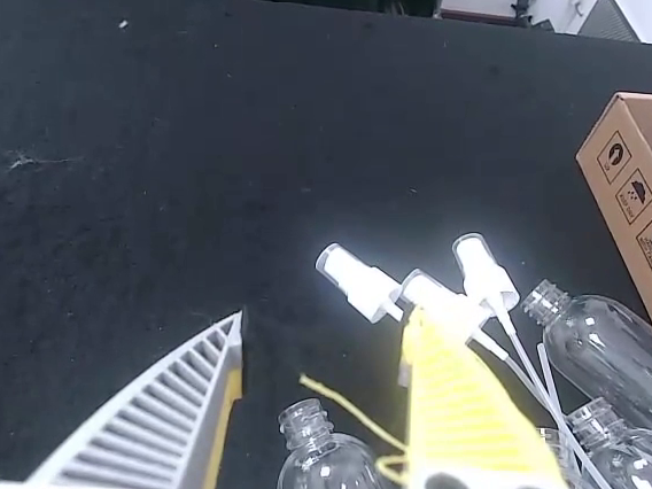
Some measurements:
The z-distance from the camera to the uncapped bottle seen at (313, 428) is 20.9cm.
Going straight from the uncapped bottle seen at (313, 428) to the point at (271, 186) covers 15.2cm.
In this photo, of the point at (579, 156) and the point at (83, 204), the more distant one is the point at (579, 156).
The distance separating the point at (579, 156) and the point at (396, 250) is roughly 15.9cm.
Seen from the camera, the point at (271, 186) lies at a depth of 31.2cm.
